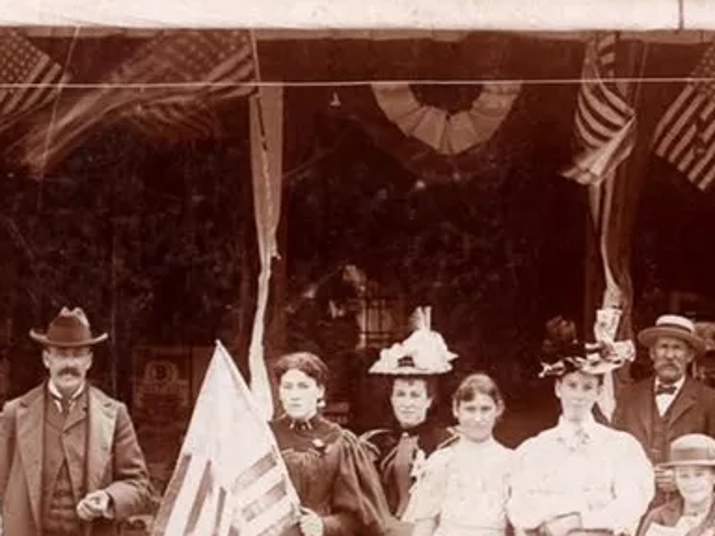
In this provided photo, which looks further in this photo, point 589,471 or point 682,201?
point 682,201

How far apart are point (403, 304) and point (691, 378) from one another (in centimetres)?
230

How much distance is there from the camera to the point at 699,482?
823 cm

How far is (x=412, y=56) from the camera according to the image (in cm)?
1180

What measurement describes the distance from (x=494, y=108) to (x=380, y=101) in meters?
0.61

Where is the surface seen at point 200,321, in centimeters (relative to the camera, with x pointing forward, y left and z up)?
(1227, 89, -30)

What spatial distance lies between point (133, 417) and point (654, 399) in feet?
11.2

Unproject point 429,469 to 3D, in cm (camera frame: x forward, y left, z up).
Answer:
(882, -29, -83)

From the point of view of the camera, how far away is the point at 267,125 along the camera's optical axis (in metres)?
11.6

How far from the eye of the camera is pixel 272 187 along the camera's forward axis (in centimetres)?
1162

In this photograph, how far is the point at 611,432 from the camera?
8682 millimetres

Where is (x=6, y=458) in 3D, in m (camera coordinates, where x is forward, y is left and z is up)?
(8.80, 1.42, -0.78)

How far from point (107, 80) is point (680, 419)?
11.3ft

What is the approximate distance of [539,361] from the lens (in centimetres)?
1232

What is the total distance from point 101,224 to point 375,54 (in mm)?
1817

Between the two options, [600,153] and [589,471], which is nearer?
[589,471]

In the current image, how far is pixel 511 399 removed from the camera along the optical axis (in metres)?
12.3

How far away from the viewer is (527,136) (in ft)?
39.8

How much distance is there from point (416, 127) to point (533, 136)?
2.94ft

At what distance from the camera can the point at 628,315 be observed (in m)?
11.4

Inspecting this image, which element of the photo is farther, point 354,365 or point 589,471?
point 354,365
